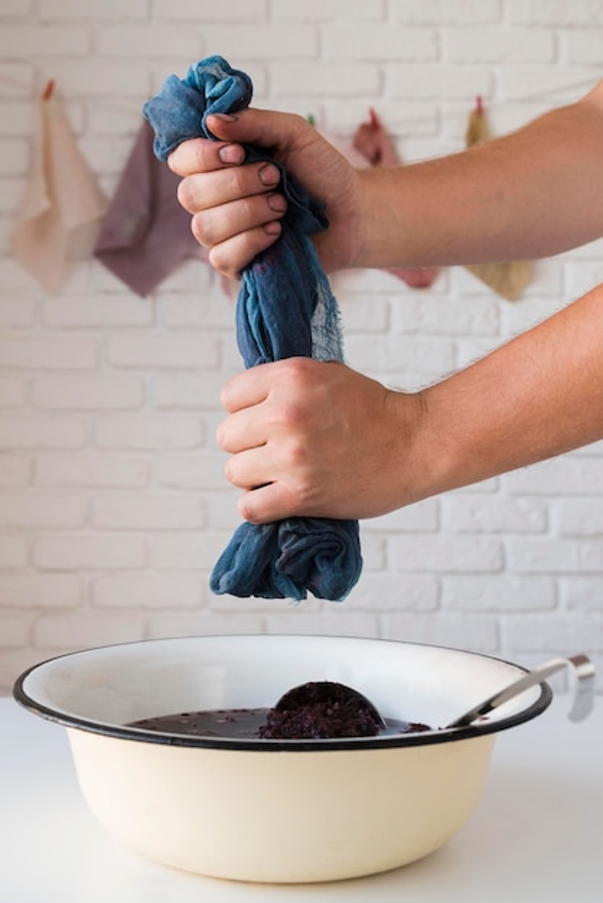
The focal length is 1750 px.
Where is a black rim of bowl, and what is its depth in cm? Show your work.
Location: (269, 742)
Endpoints: (13, 694), (541, 711)
Apparent span = sqrt((541 - 13)**2 + (711 - 694)**2) = 528 px
Actual span ~ 29.5 cm
Distance from the camera = focal length * actual span / apparent span = 1750 * 29.5 / 528 = 97.8 cm
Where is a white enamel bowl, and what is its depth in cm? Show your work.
Location: (274, 775)
Endpoints: (15, 697), (543, 710)
Apparent span = sqrt((543 - 15)**2 + (710 - 697)**2) = 528 px
Actual span ~ 30.1 cm
Distance from the camera = focal length * actual span / apparent span = 1750 * 30.1 / 528 = 99.8 cm
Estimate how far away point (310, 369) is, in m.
1.152
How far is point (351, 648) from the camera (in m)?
1.229
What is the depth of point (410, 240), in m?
1.422
